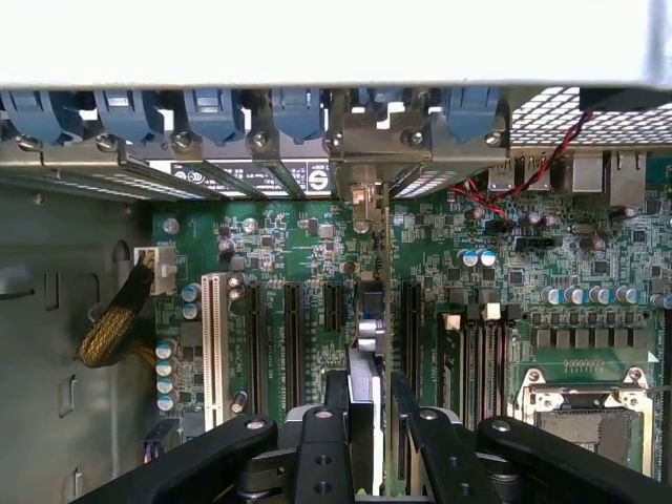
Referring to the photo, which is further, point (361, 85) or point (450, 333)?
point (450, 333)

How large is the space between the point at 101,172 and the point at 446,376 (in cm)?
18.6

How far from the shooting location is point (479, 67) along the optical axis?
66mm

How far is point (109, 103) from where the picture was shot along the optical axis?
0.306 ft

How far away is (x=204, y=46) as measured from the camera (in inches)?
2.55

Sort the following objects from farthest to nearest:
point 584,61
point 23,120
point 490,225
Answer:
point 490,225
point 23,120
point 584,61

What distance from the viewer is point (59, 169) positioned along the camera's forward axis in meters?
0.112

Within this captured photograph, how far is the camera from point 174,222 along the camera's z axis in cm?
21.7

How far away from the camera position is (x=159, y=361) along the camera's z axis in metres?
0.215

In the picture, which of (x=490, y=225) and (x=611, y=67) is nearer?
(x=611, y=67)

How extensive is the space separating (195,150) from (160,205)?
12.2cm

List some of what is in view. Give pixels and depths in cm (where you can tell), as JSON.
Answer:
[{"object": "thin card", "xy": [371, 347]}, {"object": "motherboard", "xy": [294, 253], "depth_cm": 21.9}, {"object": "gpu", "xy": [371, 314]}]

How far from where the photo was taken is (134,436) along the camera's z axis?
0.685 ft

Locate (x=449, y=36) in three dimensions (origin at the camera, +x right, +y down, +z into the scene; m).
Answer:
(0.018, -0.035, 0.066)

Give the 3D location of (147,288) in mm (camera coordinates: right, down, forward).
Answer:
(-76, 13, 168)

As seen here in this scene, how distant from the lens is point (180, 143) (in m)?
0.106

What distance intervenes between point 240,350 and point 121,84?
0.567 ft

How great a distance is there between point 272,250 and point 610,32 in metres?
0.174
